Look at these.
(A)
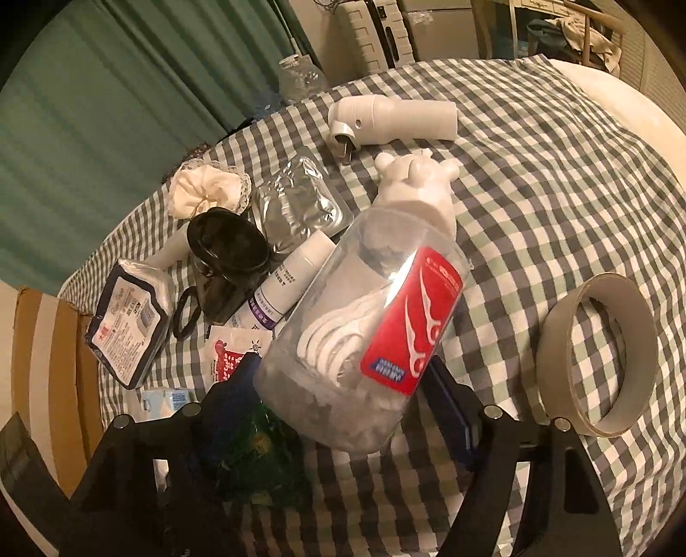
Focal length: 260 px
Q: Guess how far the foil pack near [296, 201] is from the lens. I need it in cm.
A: ~17.7 cm
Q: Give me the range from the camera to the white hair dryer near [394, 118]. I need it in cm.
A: ~15.7 cm
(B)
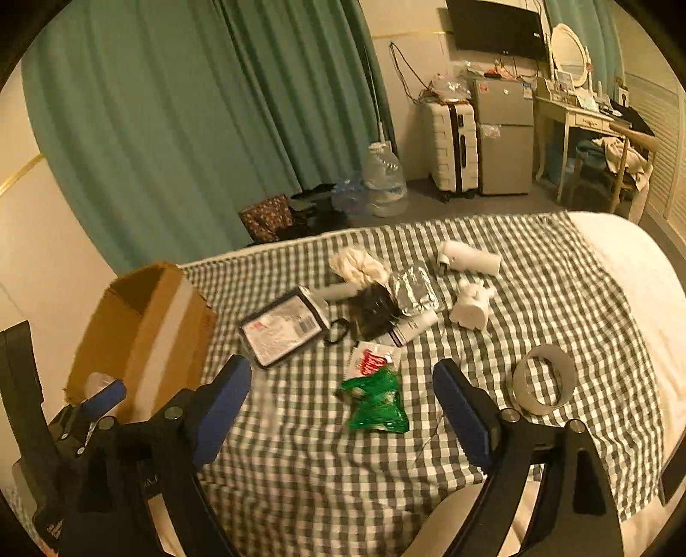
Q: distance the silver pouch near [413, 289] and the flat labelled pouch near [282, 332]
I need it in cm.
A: ~19.0 cm
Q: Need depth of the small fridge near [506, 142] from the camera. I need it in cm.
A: ~113.3 cm
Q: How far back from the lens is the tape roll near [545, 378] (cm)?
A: ~22.2 cm
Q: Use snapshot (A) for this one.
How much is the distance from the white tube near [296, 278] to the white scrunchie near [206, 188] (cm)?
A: ~12.3 cm
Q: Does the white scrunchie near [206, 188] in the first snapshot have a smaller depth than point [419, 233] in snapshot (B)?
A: Yes
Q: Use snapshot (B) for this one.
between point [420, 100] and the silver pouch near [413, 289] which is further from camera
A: Point [420, 100]
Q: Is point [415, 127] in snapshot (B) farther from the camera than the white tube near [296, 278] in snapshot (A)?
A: Yes
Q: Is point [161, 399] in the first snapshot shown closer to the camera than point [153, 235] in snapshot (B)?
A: Yes
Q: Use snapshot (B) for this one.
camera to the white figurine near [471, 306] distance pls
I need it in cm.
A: ~28.0 cm
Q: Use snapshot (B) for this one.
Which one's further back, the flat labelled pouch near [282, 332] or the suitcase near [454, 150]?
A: The suitcase
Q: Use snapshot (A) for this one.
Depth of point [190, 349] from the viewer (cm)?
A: ~17.3 cm
